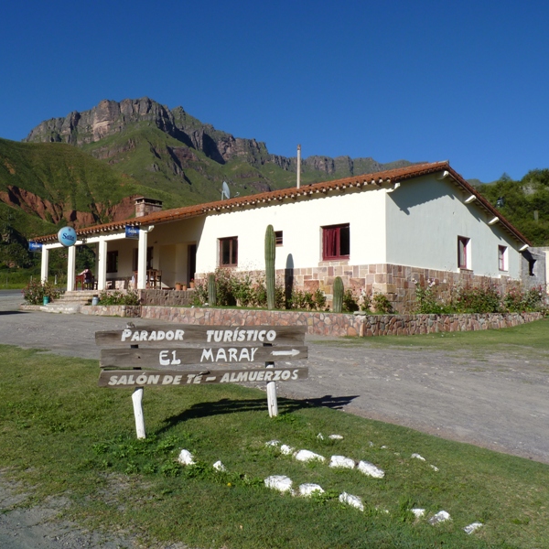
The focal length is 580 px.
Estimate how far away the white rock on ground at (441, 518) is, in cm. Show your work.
Edge pixels: (429, 521), (449, 514)
Actual size ≈ 13.3 cm
Apparent size = √((449 − 429)² + (521 − 514)²) = 21 px
Distance from the camera = focal length × actual size / apparent size = 580 × 13.3 / 21 = 367.3 cm
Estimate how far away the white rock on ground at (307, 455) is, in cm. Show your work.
Edge pixels: (293, 455), (322, 456)
Actual size ≈ 23.1 cm
Apparent size = √((322 − 293)² + (456 − 455)²) = 29 px
Distance from the camera = focal length × actual size / apparent size = 580 × 23.1 / 29 = 462.0 cm
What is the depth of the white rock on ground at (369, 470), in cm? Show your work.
Edge pixels: (357, 464), (384, 475)
Actual size ≈ 21.7 cm
Apparent size = √((384 − 357)² + (475 − 464)²) = 29 px
Distance from the camera = focal length × actual size / apparent size = 580 × 21.7 / 29 = 434.0 cm
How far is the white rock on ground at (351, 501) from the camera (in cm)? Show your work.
Edge pixels: (339, 495), (364, 506)
Actual size ≈ 18.2 cm
Apparent size = √((364 − 339)² + (506 − 495)²) = 27 px
Distance from the camera = focal length × actual size / apparent size = 580 × 18.2 / 27 = 391.0 cm
